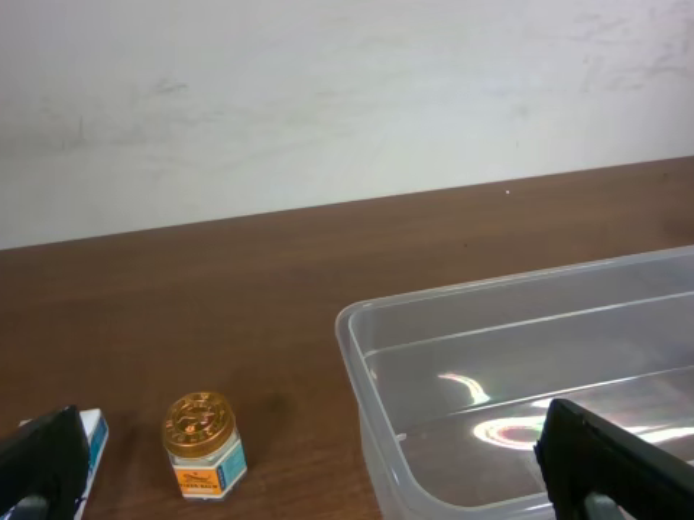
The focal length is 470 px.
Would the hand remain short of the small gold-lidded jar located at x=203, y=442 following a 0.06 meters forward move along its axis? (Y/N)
Y
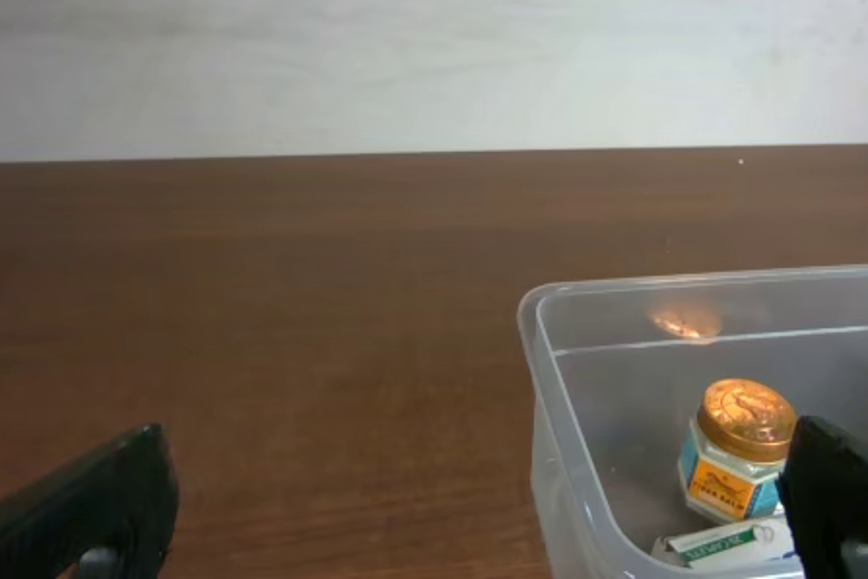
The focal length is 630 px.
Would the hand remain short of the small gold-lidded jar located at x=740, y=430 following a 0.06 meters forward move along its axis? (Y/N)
Y
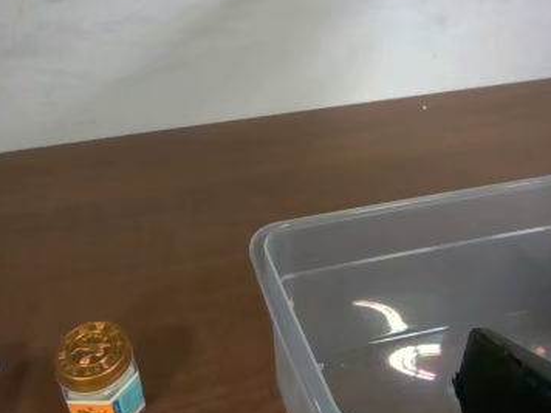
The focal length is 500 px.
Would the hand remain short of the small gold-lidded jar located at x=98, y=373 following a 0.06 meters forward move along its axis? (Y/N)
Y
